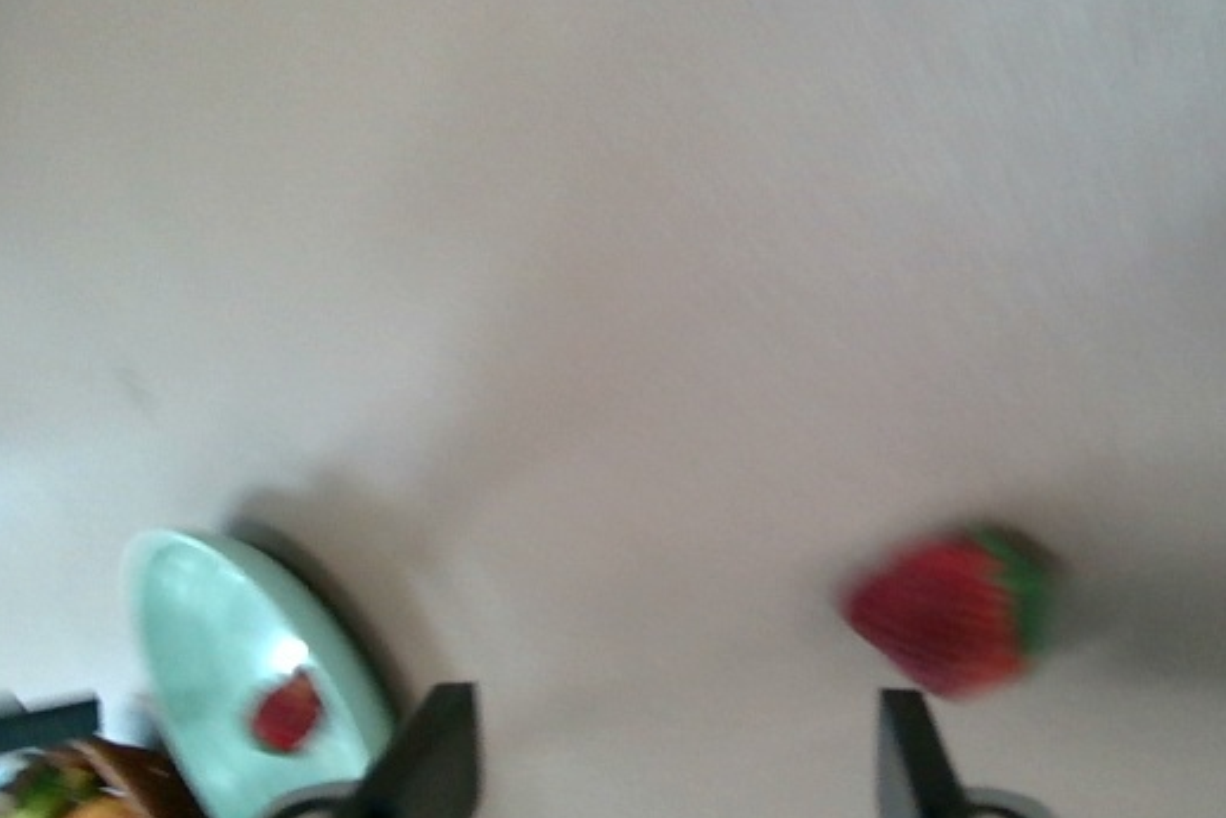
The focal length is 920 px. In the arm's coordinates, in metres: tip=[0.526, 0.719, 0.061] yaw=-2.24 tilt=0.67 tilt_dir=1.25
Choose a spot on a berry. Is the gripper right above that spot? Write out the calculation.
Berry: pixel (949, 610)
Going straight down, the gripper lands at: (861, 574)
Offset right in the image: about 0.026 m
Offset up in the image: about 0.005 m (measured parallel to the ground, though from here the point appears below the landing spot)
Image right, in the arm's axes = (cos(yaw), sin(yaw)) = (cos(-2.24), sin(-2.24)) = (-0.620, -0.784)
Image up, in the arm's axes = (-sin(yaw), cos(yaw)) = (0.784, -0.620)
Move = offset right * image right + offset up * image up = 0.026 * (-0.620, -0.784) + 0.005 * (0.784, -0.620) = (-0.012, -0.023) m
New position = tip + move = (0.526, 0.719) + (-0.012, -0.023) = (0.514, 0.696) m
Distance to move = sqrt((-0.012)^2 + (-0.023)^2) = 0.026 m
Lined up (within 0.02 m)? 0.026 >= 0.02, so no
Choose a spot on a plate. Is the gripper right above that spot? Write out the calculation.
Plate: pixel (205, 641)
Going straight down, the gripper lands at: (861, 574)
Offset right in the image: about -0.360 m
Offset up in the image: about -0.152 m
Image right, in the arm's axes = (cos(yaw), sin(yaw)) = (cos(-2.24), sin(-2.24)) = (-0.620, -0.784)
Image up, in the arm's axes = (-sin(yaw), cos(yaw)) = (0.784, -0.620)
Move = offset right * image right + offset up * image up = -0.360 * (-0.620, -0.784) + (-0.152) * (0.784, -0.620) = (0.104, 0.376) m
New position = tip + move = (0.526, 0.719) + (0.104, 0.376) = (0.630, 1.095) m
Distance to move = sqrt(0.104^2 + 0.376^2) = 0.390 m
Lined up (within 0.02 m)? 0.390 >= 0.02, so no
